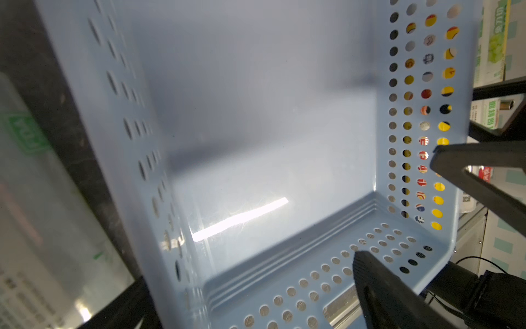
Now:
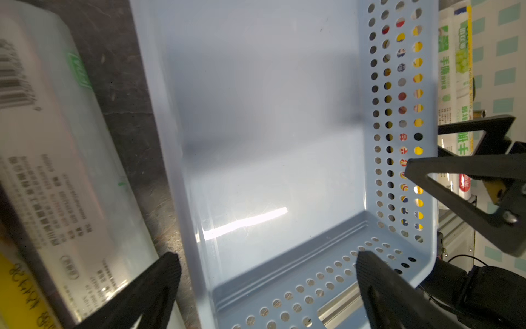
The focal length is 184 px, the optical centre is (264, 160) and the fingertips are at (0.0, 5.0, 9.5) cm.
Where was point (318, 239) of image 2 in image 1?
[321, 226]
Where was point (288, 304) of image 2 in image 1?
[290, 301]
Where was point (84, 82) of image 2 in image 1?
[33, 146]
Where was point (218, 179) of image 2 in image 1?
[207, 176]
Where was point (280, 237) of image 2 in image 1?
[281, 230]
